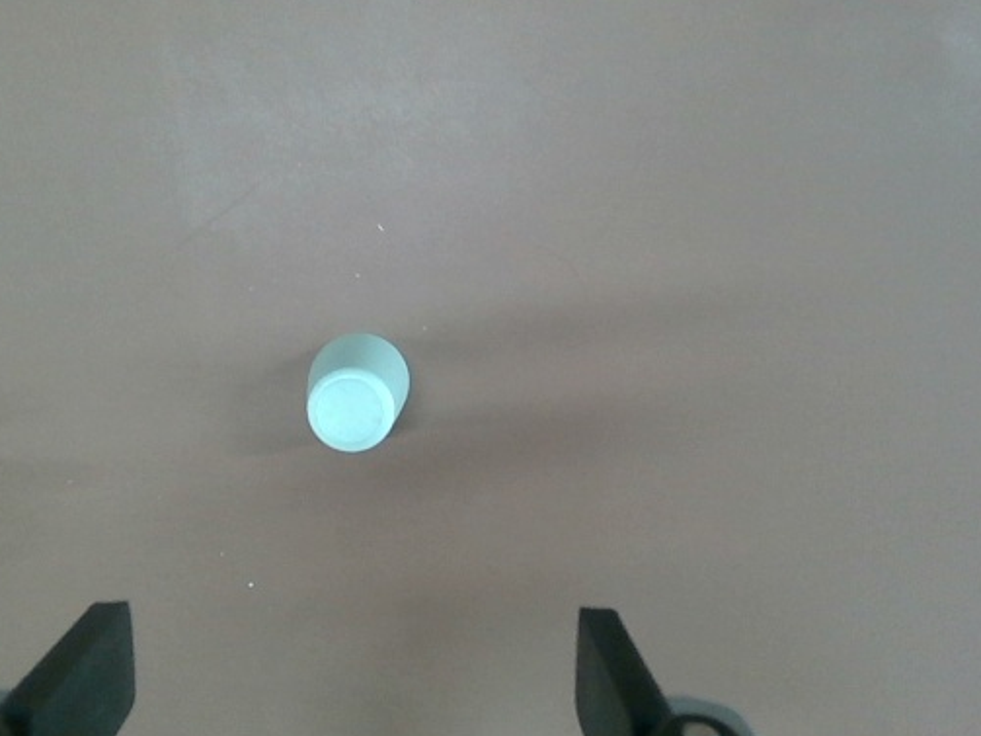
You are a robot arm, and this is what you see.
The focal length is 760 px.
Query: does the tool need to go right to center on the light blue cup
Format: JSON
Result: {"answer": false}
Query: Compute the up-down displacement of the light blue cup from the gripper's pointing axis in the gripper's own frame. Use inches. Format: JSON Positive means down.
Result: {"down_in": -0.2}
